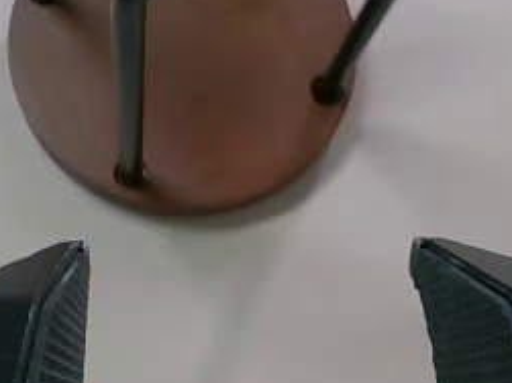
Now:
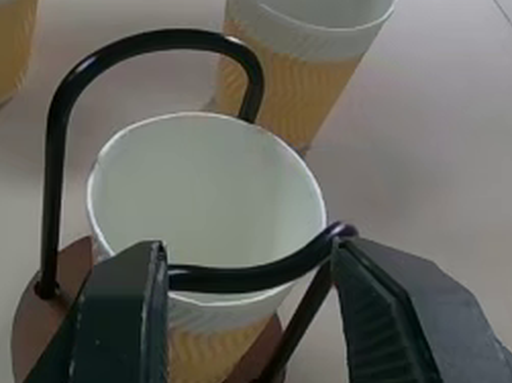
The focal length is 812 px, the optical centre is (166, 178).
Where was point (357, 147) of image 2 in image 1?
out of view
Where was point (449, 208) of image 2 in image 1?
out of view
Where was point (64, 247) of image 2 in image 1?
out of view
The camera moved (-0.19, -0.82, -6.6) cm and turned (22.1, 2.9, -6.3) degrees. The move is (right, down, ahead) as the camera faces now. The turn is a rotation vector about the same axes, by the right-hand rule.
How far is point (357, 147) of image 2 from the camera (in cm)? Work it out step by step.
Match in image 1: out of view, so can't triangulate
Depth ≈ 39.5 cm
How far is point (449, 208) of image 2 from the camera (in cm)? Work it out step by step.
Match in image 1: out of view, so can't triangulate
Depth ≈ 38.2 cm
